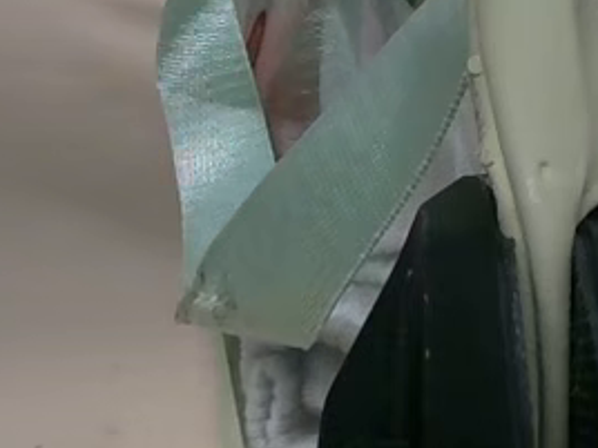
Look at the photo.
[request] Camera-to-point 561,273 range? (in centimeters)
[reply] 7.4
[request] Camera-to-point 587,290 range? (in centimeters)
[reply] 7.0
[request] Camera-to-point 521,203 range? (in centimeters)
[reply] 7.6
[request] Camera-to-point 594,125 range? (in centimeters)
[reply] 8.5
